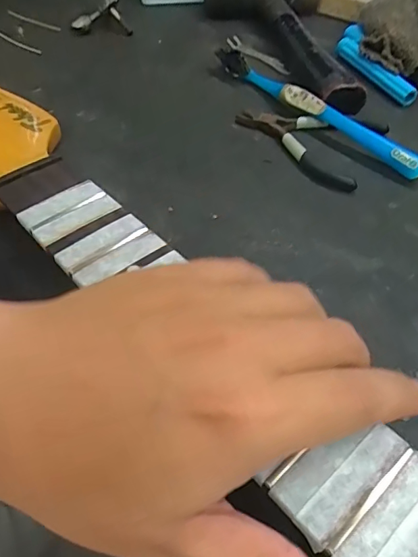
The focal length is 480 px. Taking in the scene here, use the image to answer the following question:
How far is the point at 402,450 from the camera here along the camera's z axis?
167 millimetres

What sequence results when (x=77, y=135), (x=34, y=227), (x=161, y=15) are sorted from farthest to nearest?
1. (x=161, y=15)
2. (x=77, y=135)
3. (x=34, y=227)

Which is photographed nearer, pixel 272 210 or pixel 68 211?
pixel 68 211

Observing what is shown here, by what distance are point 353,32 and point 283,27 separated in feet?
0.216

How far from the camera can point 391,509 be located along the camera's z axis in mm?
154

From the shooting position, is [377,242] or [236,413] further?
[377,242]

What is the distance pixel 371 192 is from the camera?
0.302 metres

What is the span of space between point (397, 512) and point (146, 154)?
247 mm

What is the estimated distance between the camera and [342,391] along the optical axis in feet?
0.486

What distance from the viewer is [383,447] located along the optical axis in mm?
167

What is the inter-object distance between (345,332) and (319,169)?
16.7 cm

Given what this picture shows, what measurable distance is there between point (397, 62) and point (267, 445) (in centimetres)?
34.3

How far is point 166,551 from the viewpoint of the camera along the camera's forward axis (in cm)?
13.7

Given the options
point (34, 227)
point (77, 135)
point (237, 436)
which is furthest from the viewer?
point (77, 135)

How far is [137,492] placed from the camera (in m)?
0.130

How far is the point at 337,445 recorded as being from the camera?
16.6 cm

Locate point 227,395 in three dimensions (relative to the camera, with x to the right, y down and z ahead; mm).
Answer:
(5, 33, 133)

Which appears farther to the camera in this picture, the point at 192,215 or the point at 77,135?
the point at 77,135

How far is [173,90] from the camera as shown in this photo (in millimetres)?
372

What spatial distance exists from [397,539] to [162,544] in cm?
7.3

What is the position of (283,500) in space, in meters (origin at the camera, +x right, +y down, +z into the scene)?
(0.024, 0.072, 0.155)

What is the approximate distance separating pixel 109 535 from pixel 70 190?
0.162 m

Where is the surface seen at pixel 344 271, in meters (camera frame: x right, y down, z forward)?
(0.073, -0.004, 0.259)
